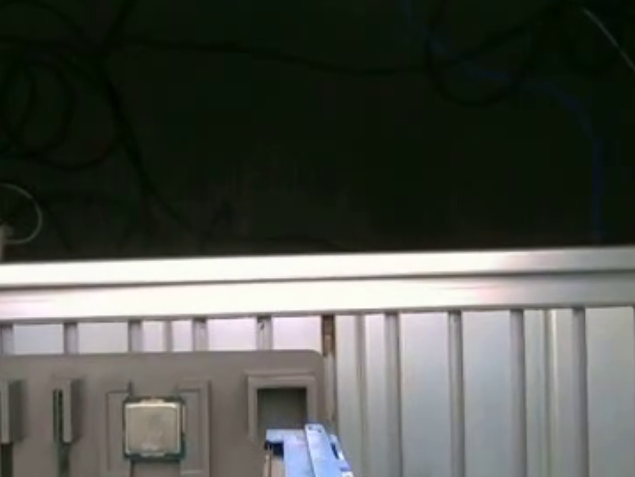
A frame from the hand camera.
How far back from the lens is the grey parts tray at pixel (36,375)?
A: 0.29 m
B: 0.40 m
B
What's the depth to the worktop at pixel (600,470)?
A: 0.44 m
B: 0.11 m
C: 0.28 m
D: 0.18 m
A
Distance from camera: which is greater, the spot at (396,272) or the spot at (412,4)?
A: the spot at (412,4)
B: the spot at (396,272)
A
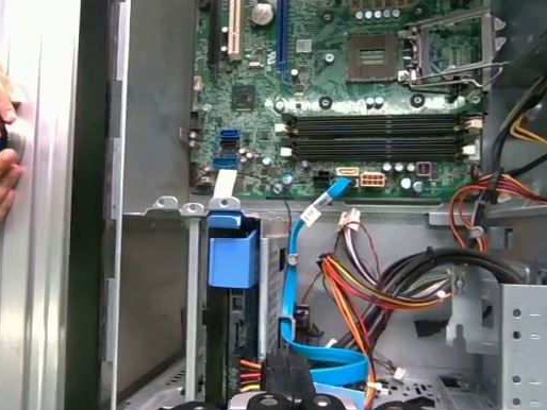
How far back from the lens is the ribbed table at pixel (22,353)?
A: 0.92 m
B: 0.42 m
B
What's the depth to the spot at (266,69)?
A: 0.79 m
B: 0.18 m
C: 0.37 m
C
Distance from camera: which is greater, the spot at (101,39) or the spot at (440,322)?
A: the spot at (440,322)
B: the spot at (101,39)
A
